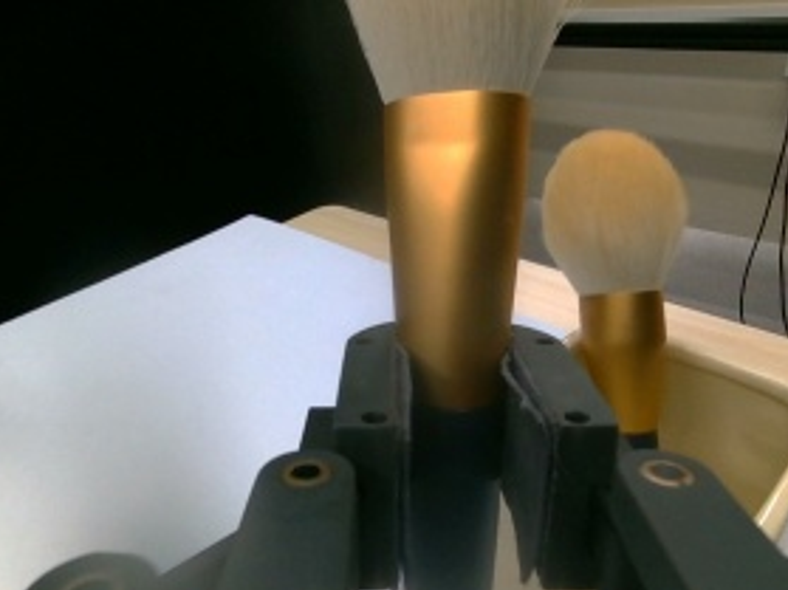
Please work out how wide the copper ferrule at pixel (456,153) is.
=> 17 millimetres
Is it the copper ferrule at pixel (456,153) or the makeup brush at pixel (614,199) that's farther from the camera?
A. the makeup brush
B. the copper ferrule
=> A.
Work out how long the copper ferrule at pixel (456,153) is.
A. 44 millimetres
B. 92 millimetres
=> A.
